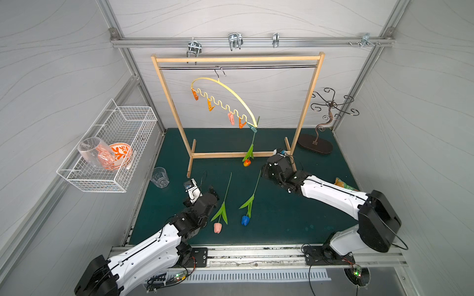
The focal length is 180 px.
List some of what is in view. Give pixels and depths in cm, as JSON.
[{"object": "blue tulip flower", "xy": [245, 219], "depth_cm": 82.5}, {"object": "metal hook bracket", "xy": [365, 40], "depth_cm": 78.6}, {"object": "bronze wire jewelry stand", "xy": [322, 145], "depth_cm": 112.7}, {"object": "metal hook bracket", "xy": [235, 39], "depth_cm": 78.5}, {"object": "clear faceted drinking glass", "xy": [160, 178], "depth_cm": 98.4}, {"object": "clear plastic pitcher", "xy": [91, 149], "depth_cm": 49.2}]
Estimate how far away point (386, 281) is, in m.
0.712
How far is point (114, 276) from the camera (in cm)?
42.3
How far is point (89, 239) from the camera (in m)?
0.665
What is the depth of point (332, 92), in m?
0.967
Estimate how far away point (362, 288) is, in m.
0.687
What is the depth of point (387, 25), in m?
0.792
